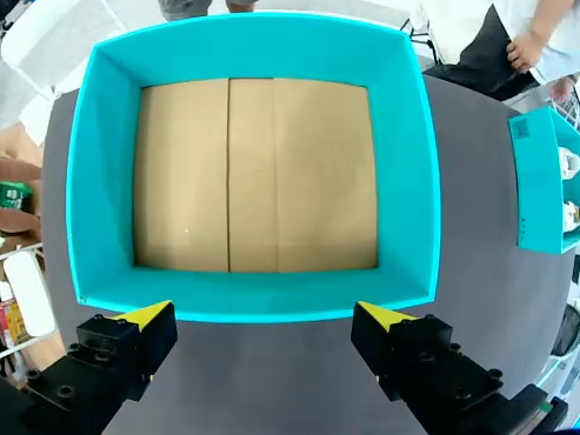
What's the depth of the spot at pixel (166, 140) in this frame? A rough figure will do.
31 cm
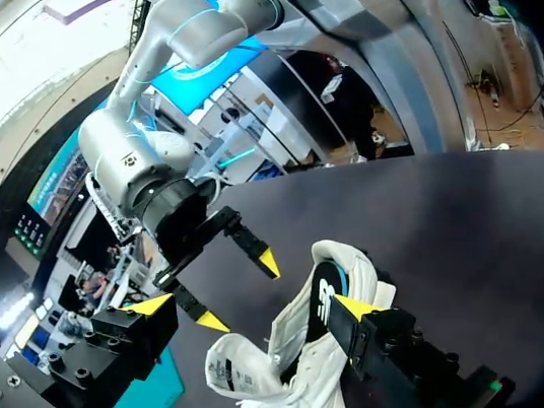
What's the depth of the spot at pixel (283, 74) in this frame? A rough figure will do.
169 cm
